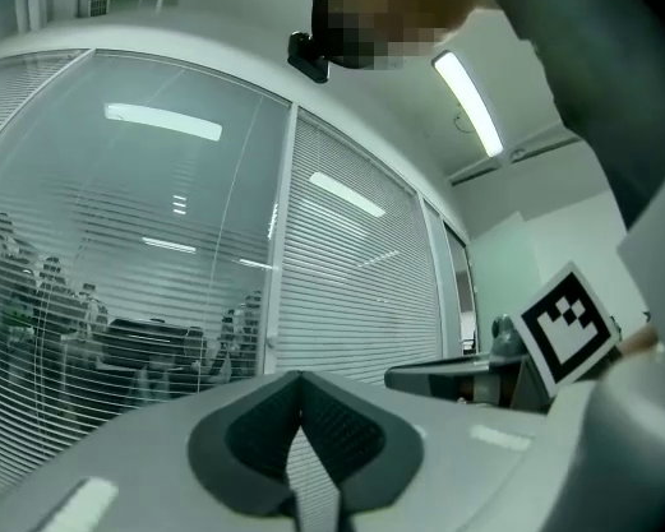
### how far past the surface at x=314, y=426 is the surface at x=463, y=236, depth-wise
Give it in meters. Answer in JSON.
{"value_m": 1.953}

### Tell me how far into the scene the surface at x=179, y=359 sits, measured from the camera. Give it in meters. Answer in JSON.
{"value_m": 0.314}

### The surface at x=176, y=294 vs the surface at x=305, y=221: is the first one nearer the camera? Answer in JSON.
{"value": true}

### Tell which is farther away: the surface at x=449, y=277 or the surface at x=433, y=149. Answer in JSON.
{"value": "surface at x=433, y=149"}

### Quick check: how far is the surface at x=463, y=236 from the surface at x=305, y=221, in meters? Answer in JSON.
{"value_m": 2.118}

